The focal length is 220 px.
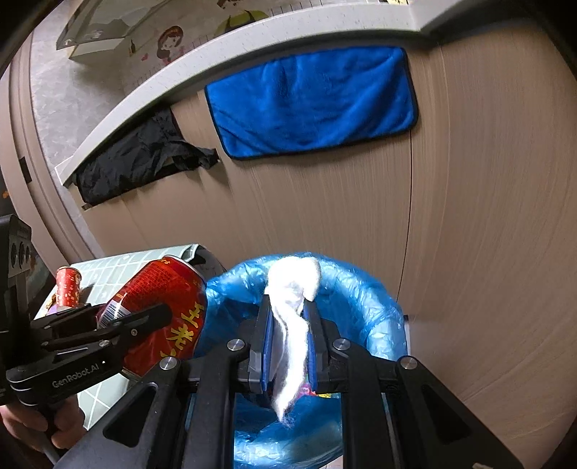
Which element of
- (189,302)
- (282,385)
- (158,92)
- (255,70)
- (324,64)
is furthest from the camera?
(158,92)

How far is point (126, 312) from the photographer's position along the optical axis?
0.12 meters

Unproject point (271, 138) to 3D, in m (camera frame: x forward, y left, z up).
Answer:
(0.343, 0.026, 0.178)

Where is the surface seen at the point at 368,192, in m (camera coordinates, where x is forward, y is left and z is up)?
(0.375, -0.146, 0.095)

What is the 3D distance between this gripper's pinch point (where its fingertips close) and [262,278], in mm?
135

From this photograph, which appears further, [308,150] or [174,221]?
[174,221]

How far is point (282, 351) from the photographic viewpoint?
0.303 ft

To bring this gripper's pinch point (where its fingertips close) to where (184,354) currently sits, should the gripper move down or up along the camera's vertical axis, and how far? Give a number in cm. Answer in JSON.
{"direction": "down", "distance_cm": 5.2}

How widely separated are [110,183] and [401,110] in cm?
75.6

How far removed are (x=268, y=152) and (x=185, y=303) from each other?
0.965 ft

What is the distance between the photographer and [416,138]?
0.945 ft

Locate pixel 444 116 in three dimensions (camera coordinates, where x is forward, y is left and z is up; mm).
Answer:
(225, -234, 190)

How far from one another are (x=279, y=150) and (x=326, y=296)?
0.835ft

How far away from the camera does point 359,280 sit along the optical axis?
209 millimetres

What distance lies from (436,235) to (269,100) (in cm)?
37.6

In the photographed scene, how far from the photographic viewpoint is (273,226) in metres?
0.48

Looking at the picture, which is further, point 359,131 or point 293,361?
point 359,131

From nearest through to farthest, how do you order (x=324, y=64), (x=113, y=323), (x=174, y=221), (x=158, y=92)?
(x=113, y=323)
(x=324, y=64)
(x=158, y=92)
(x=174, y=221)

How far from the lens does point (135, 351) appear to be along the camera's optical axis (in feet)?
0.37

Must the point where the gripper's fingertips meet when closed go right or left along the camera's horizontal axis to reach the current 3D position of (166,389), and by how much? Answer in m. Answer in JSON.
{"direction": "left", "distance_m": 0.038}

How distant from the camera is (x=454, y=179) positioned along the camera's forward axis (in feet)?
0.82

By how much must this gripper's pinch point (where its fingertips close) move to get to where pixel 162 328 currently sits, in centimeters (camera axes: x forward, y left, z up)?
(1.0, 9.4, -2.6)

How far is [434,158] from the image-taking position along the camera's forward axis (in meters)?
0.30

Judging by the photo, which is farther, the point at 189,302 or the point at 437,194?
the point at 437,194

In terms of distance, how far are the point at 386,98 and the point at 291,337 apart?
0.34 metres

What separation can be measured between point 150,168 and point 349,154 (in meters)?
0.46

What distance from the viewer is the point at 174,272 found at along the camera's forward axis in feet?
0.55
